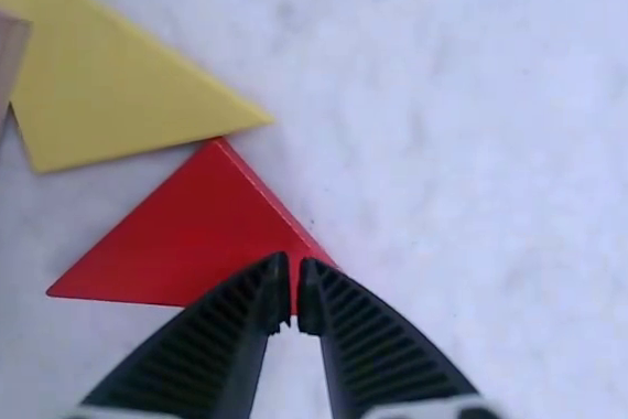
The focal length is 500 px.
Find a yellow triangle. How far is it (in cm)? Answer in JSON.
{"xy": [103, 93], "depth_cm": 13.3}
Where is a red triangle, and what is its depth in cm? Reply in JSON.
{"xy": [213, 219], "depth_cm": 13.7}
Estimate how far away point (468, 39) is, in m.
0.132
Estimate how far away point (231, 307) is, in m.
0.110
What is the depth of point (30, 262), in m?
0.152
